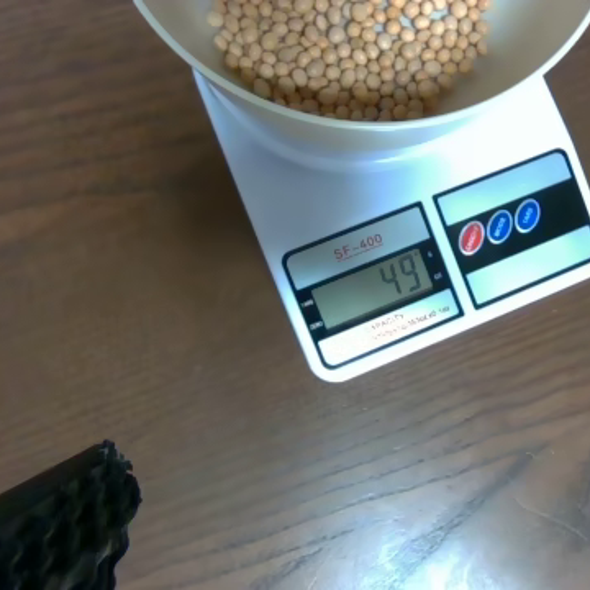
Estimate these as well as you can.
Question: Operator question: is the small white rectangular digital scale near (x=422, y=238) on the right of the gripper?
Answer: Yep.

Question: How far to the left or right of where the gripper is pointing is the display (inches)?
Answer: Right 0.3 inches.

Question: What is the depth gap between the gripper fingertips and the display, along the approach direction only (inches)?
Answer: Roughly 5.9 inches.

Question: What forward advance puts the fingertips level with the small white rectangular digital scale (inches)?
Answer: Roughly 6.3 inches.

